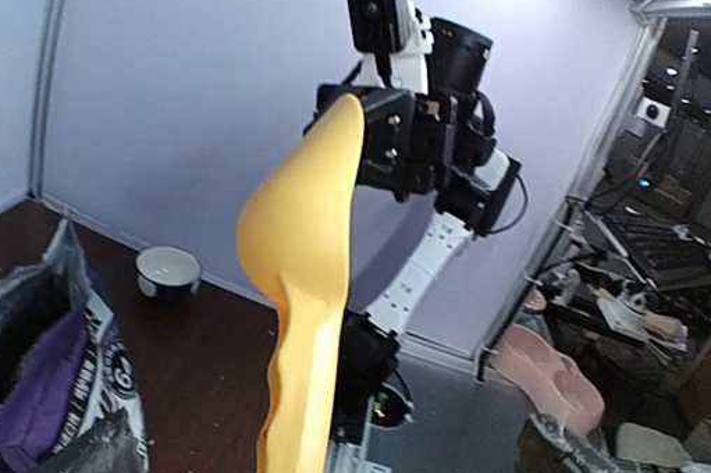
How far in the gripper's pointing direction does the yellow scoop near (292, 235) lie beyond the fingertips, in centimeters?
Approx. 9.6cm.
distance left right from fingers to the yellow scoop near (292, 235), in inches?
Approximately 0.6in left.
